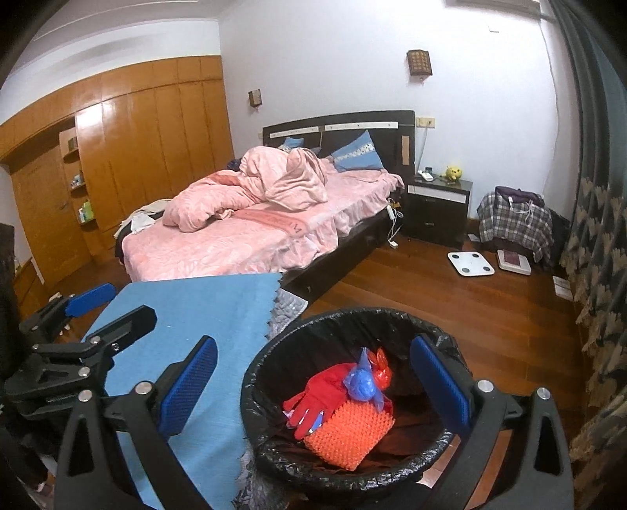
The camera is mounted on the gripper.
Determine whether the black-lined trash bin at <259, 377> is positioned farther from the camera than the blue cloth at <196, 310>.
No
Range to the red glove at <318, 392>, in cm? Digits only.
40.1
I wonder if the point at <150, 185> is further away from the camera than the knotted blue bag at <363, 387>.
Yes
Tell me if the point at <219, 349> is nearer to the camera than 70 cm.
Yes
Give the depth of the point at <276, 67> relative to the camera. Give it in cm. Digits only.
217.6
